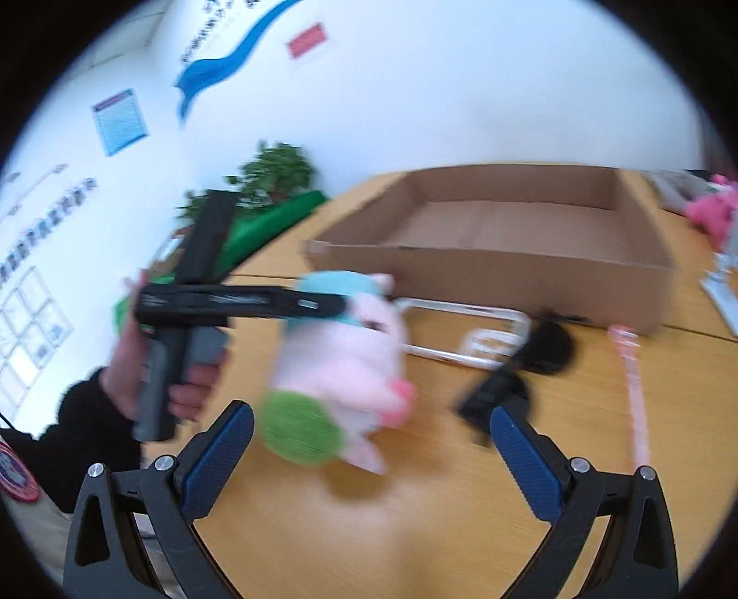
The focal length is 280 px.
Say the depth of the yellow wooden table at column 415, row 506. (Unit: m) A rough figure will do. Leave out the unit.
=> 0.16
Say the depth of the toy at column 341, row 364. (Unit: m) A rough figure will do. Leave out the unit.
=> 0.17
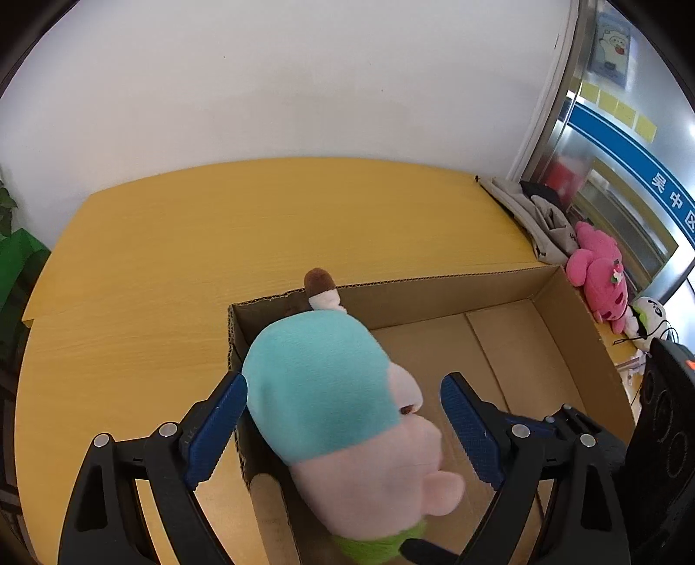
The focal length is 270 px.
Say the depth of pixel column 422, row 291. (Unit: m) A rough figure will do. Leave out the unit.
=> 0.25
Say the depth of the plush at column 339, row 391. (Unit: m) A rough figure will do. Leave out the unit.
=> 0.15
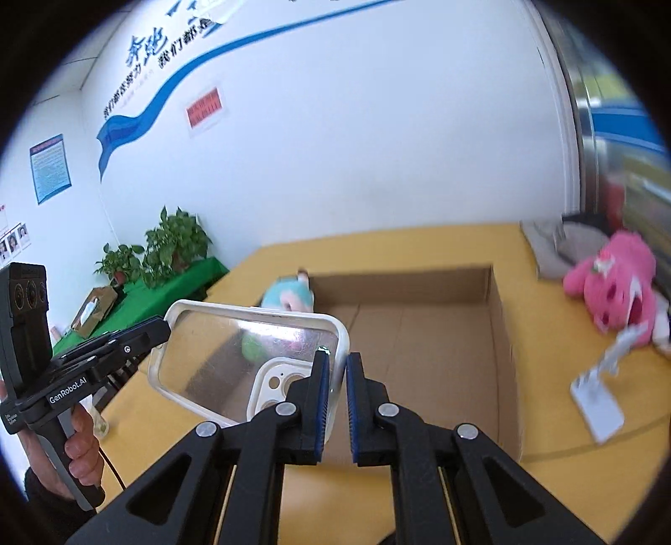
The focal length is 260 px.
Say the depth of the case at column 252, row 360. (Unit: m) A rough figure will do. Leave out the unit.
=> 0.14
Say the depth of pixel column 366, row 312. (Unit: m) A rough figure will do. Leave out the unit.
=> 0.51
